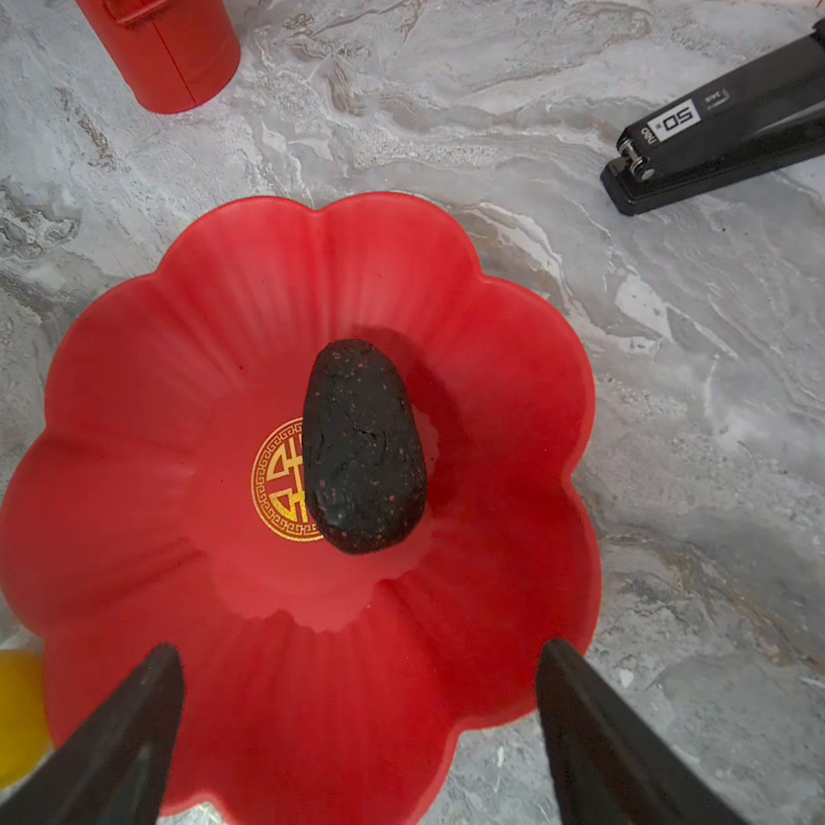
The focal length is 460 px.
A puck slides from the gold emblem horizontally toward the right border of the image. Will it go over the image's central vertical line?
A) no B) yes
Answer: B)
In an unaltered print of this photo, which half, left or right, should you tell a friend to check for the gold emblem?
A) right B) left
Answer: B)
